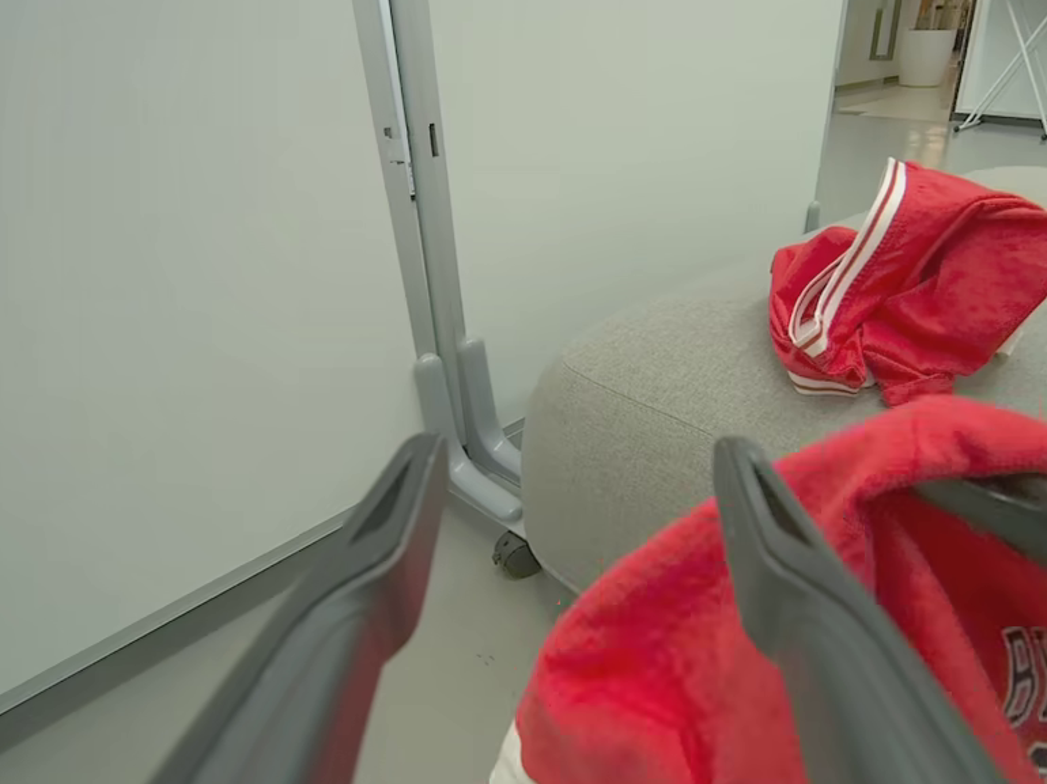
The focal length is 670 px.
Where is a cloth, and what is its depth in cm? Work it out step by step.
Pixel: (907, 296)
Opposite edges: (865, 223), (980, 365)
Apparent size = sqrt((980 - 865)^2 + (365 - 223)^2) = 183 px
True size: about 12.0 cm
Distance from the camera = focal length * true size / apparent size = 670 * 12.0 / 183 = 43.9 cm
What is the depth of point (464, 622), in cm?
75.5
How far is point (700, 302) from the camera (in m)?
0.62
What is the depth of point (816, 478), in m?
0.14
